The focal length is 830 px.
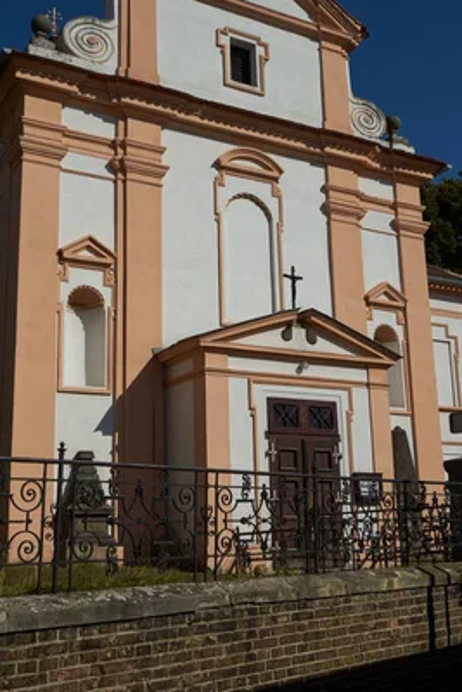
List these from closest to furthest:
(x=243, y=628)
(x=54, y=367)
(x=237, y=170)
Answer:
(x=243, y=628), (x=54, y=367), (x=237, y=170)

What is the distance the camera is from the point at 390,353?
1512 cm

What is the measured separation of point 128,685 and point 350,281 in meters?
11.6

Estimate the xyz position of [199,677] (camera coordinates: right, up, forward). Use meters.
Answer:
(-0.25, -2.69, 6.75)

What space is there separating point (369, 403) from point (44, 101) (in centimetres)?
779

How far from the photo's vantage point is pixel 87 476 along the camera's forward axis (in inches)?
472

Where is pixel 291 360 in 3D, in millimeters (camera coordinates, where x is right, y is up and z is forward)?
(1031, -249, 14126)

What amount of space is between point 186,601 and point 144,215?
9.06 m

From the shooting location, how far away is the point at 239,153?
16.1 meters

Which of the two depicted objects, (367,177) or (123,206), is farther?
(367,177)

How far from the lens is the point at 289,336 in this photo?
1419 cm

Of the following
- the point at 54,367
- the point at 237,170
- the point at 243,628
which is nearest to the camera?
the point at 243,628

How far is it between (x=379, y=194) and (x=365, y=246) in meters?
1.42

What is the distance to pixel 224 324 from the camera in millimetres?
14934

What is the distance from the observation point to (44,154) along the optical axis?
13920mm

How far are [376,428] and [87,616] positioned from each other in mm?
9447

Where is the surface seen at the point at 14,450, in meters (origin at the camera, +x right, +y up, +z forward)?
(-3.28, -1.59, 12.51)

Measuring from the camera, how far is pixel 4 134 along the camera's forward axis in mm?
14952

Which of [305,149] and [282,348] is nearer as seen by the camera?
[282,348]

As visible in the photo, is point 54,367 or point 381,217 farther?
point 381,217

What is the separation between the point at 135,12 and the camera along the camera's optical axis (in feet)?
51.3

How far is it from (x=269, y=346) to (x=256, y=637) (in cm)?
708

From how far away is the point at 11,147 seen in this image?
14.3 metres
